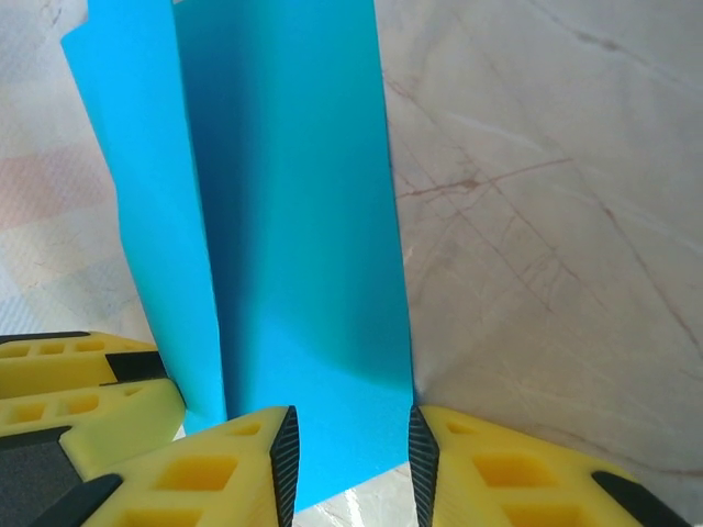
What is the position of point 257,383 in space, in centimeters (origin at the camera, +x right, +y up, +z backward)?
(-2.6, -3.5, -12.7)

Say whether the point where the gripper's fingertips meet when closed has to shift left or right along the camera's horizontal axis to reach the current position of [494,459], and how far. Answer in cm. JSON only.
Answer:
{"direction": "right", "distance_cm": 2.3}

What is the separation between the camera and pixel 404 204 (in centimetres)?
7.5

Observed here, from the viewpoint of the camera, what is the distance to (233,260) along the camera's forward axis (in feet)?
0.36

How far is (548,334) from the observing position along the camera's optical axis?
68 millimetres

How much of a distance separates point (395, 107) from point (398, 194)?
0.01m

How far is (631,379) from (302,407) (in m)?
0.08

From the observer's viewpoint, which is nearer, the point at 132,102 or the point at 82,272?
the point at 132,102

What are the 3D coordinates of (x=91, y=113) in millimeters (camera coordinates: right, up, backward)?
(-76, 45, -128)

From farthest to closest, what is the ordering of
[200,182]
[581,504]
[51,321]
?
[51,321]
[200,182]
[581,504]

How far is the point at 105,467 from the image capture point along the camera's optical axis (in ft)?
0.38

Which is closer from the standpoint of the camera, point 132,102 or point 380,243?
point 380,243

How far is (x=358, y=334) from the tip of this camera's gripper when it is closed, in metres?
0.02

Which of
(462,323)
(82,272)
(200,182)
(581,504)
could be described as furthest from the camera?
(82,272)

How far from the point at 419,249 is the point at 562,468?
1.59 inches

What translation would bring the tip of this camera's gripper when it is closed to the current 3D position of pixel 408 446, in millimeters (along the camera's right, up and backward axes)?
(13, -6, -5)

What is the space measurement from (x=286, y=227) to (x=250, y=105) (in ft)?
0.08

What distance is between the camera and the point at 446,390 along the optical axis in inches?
3.37

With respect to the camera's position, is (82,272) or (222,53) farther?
(82,272)

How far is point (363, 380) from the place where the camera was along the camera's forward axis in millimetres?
98

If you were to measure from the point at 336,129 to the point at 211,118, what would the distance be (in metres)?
0.03

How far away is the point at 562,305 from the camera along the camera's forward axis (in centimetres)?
6.5

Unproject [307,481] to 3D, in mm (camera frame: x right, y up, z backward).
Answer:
(-12, -66, -132)

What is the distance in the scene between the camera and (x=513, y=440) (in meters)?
0.07

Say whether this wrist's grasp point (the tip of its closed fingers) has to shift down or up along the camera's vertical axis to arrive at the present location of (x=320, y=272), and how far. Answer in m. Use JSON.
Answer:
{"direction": "up", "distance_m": 0.033}

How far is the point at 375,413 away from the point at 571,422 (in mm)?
43

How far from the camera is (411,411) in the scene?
0.09m
